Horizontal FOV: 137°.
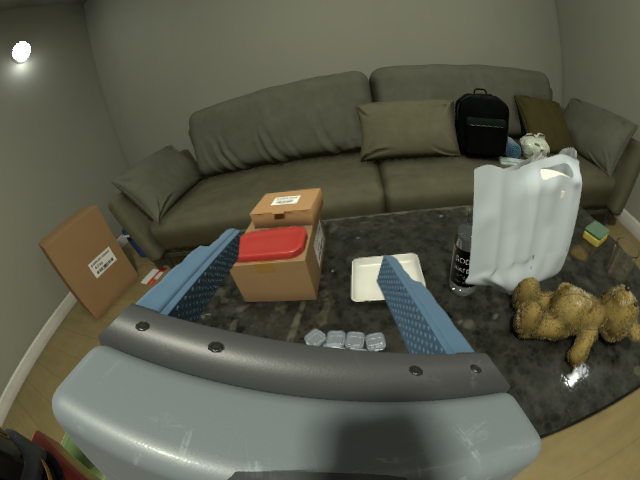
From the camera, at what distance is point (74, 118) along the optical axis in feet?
4.826

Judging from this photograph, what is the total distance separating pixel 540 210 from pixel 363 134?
1.065 m

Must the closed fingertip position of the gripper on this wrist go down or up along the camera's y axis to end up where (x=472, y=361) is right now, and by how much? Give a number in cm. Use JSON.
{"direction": "down", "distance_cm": 2.9}

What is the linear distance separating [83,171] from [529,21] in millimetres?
3886

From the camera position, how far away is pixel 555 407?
0.253 meters

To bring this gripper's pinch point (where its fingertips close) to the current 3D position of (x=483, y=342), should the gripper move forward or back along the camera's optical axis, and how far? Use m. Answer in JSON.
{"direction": "forward", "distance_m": 0.198}

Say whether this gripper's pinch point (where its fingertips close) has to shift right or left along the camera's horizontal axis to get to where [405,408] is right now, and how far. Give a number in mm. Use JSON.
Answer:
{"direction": "right", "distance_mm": 29}

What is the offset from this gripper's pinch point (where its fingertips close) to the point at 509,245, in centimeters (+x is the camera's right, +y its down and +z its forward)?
(36.0, -0.3, 20.4)

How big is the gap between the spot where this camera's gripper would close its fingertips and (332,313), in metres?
0.373

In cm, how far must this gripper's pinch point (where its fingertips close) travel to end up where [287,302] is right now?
42.1

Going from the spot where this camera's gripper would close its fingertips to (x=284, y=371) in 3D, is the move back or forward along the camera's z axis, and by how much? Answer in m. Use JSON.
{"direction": "back", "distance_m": 0.144}

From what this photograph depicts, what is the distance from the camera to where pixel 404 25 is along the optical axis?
1368 mm

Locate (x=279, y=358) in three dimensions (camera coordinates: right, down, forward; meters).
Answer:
(-0.011, 0.032, 0.068)

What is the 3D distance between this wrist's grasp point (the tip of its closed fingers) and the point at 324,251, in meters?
0.528

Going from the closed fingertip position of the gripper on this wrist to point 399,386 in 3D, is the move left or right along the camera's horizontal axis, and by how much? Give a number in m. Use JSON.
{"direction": "right", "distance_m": 0.029}

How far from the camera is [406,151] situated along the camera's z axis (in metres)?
1.249

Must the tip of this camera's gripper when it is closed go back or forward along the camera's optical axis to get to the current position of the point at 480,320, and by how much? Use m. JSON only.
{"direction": "forward", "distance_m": 0.238}

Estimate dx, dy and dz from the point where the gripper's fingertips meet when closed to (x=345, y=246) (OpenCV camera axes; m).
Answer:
(0.078, 0.005, 0.527)

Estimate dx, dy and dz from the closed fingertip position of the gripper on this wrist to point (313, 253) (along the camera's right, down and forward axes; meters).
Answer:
(-0.007, 0.017, 0.396)

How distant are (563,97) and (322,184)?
7.385 feet
